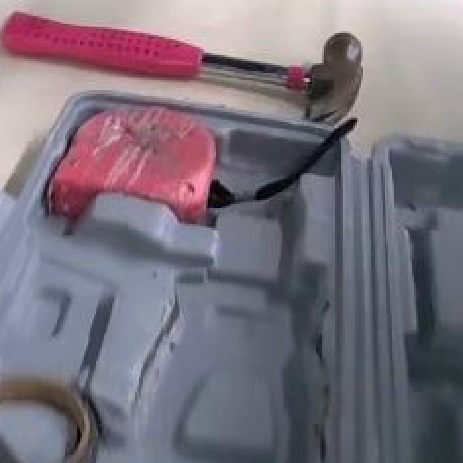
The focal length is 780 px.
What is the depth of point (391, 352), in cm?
24.2
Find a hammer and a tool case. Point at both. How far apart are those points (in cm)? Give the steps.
Hammer: at (330, 83), depth ~ 36.0 cm
Tool case: at (273, 356), depth ~ 25.4 cm
Difference across the image ~ 12.6 cm
Depth difference = 36.0 - 25.4 = 10.6 cm
Total distance = sqrt(difference across the image**2 + depth difference**2) = sqrt(12.6**2 + 10.6**2) = 16.5 cm
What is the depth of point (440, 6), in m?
0.45
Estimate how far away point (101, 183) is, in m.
0.28
